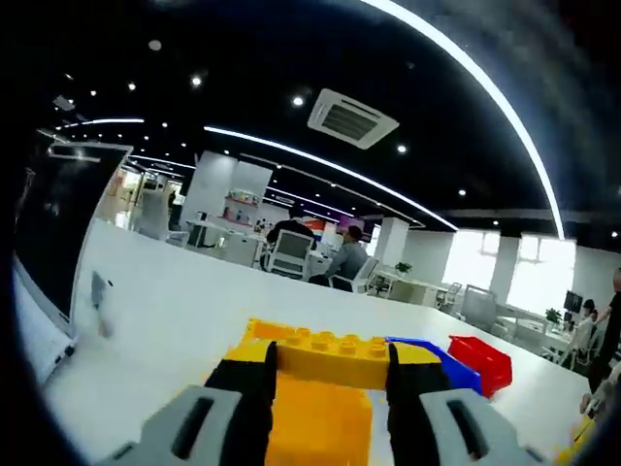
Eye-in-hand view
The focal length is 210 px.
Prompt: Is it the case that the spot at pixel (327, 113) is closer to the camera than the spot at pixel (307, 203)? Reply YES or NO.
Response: YES

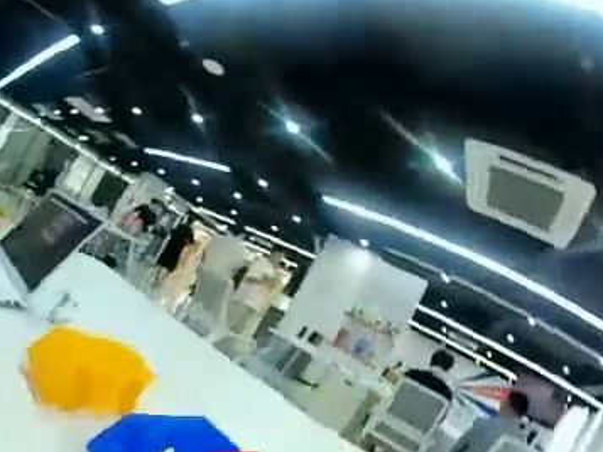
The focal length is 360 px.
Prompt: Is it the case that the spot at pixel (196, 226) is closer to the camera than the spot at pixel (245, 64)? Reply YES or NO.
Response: NO

